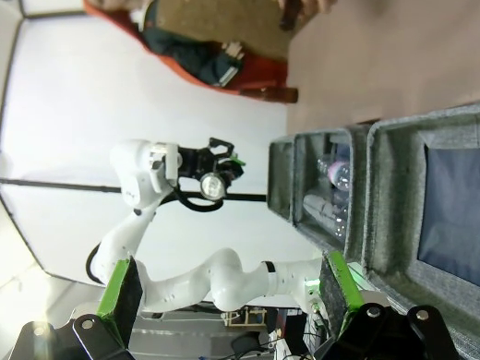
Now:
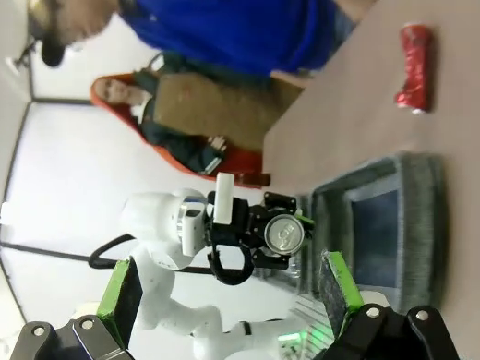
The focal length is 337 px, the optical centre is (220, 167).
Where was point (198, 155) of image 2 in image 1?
[210, 65]
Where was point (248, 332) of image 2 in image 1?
[272, 270]
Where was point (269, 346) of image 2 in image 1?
[295, 291]
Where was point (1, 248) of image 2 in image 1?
[0, 185]
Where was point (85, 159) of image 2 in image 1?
[83, 76]
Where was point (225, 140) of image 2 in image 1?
[242, 47]
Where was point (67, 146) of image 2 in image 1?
[63, 64]
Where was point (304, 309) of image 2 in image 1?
hidden
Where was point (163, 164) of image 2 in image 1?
[172, 76]
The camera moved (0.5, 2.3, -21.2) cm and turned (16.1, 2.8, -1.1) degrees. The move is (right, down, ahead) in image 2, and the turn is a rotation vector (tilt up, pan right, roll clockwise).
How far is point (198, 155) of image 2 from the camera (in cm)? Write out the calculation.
Same point in image 1: (210, 65)
Lens distortion: small
With the camera's turn undone = (210, 65) rotated by (-16.1, -2.8, 1.1) degrees = (195, 162)
Disparity in y = 162 − 155 = 7 px, too small to triangulate
Estimated depth ≈ 170.5 cm
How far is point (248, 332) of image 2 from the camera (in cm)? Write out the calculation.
Same point in image 1: (272, 270)
Lens distortion: too large to triangulate
Estimated depth ≈ 113.1 cm
